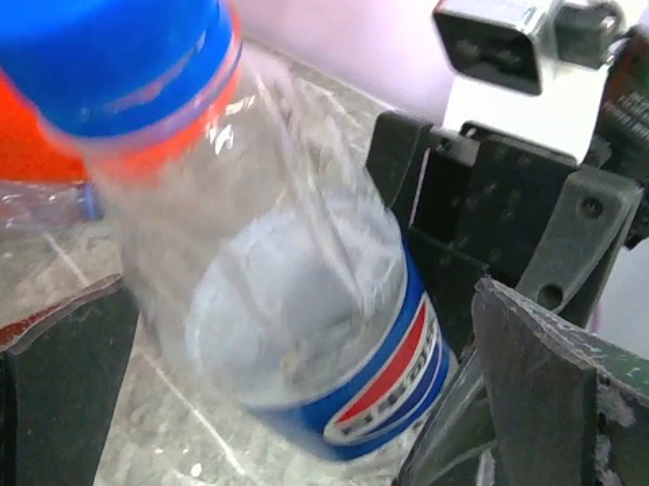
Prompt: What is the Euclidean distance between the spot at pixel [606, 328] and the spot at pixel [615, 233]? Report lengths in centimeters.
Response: 48.7 centimetres

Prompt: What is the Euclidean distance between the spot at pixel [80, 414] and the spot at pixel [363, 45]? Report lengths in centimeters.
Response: 73.2 centimetres

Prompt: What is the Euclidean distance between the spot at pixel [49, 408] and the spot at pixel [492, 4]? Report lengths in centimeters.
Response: 18.1 centimetres

